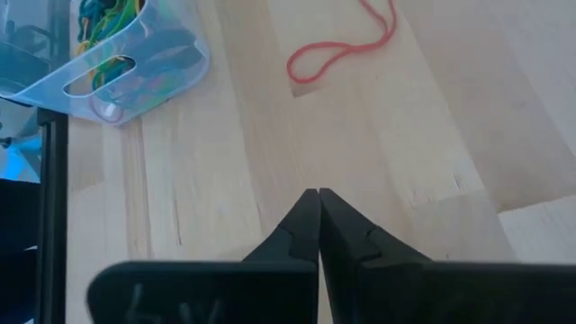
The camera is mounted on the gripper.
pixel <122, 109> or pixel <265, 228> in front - Pixel <265, 228>
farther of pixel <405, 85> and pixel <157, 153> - Pixel <157, 153>
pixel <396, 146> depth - 189 millimetres
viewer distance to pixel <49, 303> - 239 millimetres
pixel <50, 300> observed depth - 240 millimetres
